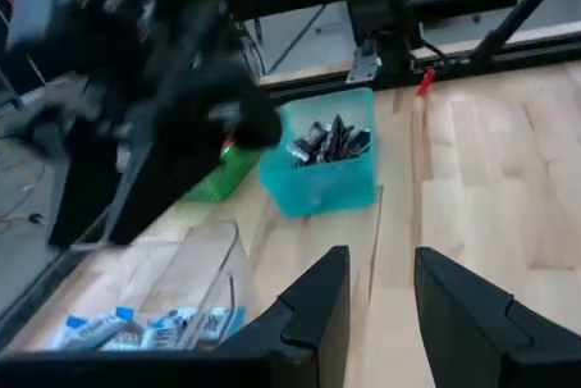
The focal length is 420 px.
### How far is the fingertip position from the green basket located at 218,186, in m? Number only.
0.442

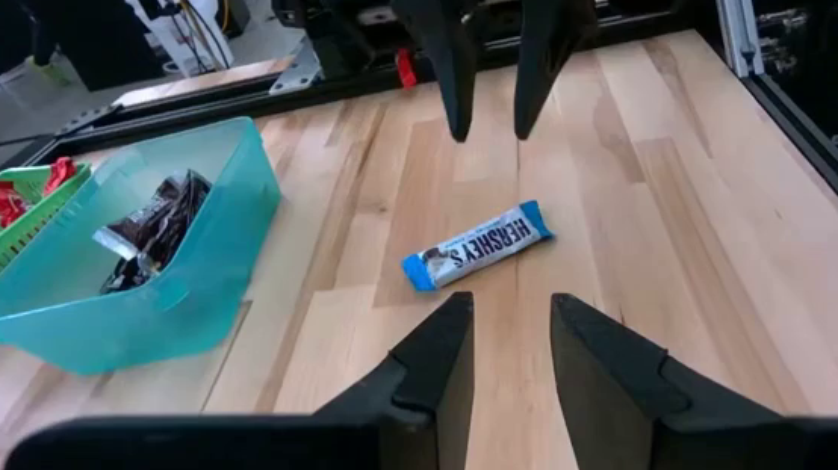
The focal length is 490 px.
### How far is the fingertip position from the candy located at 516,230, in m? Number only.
0.189

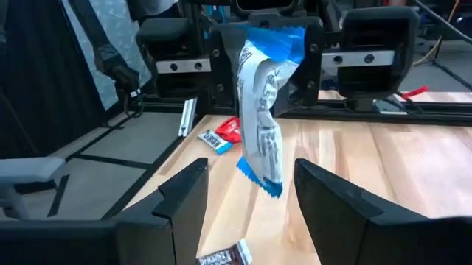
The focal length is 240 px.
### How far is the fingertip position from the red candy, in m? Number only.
0.387

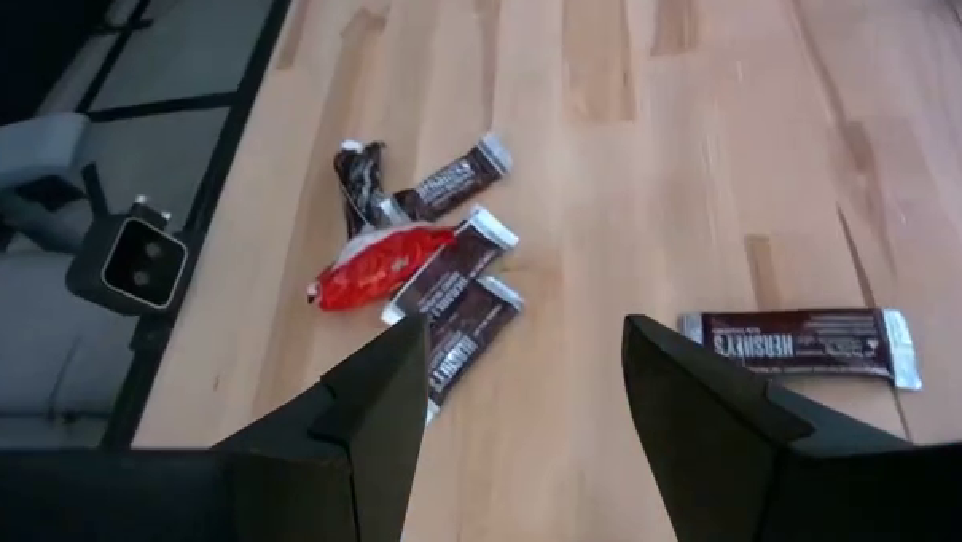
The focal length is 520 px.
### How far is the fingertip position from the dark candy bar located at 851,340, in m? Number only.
0.169

